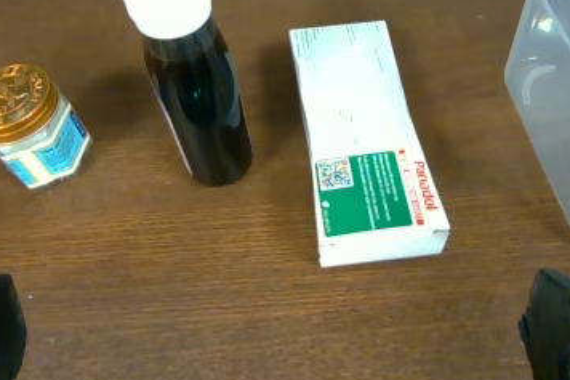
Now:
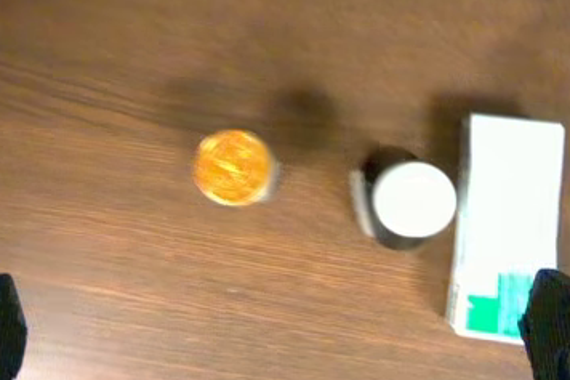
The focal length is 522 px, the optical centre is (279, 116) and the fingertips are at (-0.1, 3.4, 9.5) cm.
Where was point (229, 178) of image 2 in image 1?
[3, 106]
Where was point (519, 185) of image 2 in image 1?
[354, 73]
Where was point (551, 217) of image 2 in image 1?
[396, 95]
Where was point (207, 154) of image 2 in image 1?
out of view
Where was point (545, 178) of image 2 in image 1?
[377, 62]
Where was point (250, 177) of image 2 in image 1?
[24, 100]
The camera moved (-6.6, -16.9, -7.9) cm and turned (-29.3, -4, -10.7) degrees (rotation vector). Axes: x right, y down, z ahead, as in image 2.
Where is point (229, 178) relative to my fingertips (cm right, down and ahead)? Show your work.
Same point in image 1: (3, 106)
Lens distortion: small
With the camera's turn undone = (3, 106) rotated by (29.3, 4, 10.7) degrees = (38, -243)
Shift in y = -243 - 178 = -421 px
Pixels from centre = -243 - 116 = -359 px
Depth = (focal length × move down - pixels from centre × move ahead) / shift = (522 × (-16.9) - (-359) × (-7.9)) / (-421) = (-8821.8 - 2836.1) / (-421) = -11657.9 / (-421) = 27.7 cm
Right of the camera = (x - centre x) × depth / focal length = (229 - 279) × 27.7 / 522 = -2.7 cm
Down from the camera = (y - centre y) × depth / focal length = (178 - 116) × 27.7 / 522 = 3.3 cm
Offset = (right, down, depth) - fingertips = (-2.7, 3.3, 27.7) - (-0.1, 3.4, 9.5) = (-2.6, -0.1, 18.2) cm
Between the fingers? no
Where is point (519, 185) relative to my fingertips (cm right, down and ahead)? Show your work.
Same point in image 1: (354, 73)
Lens distortion: small
With the camera's turn undone = (354, 73) rotated by (29.3, 4, 10.7) degrees = (448, -214)
Shift in y = -214 - 185 = -399 px
Pixels from centre = -214 - 116 = -330 px
Depth = (focal length × move down - pixels from centre × move ahead) / shift = (522 × (-16.9) - (-330) × (-7.9)) / (-399) = (-8821.8 - 2607) / (-399) = -11428.8 / (-399) = 28.6 cm
Right of the camera ≈ 13.3 cm
Down from the camera ≈ 3.8 cm
Offset = (right, down, depth) - fingertips = (13.3, 3.8, 28.6) - (-0.1, 3.4, 9.5) = (13.4, 0.4, 19.1) cm
Between the fingers? no
